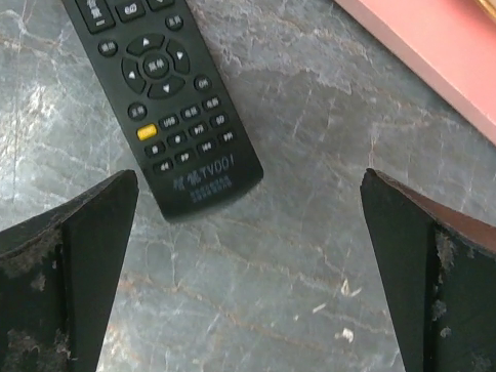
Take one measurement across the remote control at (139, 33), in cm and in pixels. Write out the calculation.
True size ≈ 4.6 cm
Edge pixels: (88, 57), (190, 10)
Apparent size = √((190 − 88)² + (57 − 10)²) = 112 px
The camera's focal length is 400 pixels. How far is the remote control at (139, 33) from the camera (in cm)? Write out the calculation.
Distance = focal length × true size ÷ apparent size = 400 × 4.6 ÷ 112 = 16.4 cm
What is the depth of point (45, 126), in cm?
17.5
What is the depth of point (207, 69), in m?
0.17
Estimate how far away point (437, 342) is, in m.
0.09
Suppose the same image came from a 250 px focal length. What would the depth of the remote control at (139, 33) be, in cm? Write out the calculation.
Distance = focal length × true size ÷ apparent size = 250 × 4.6 ÷ 112 = 10.3 cm
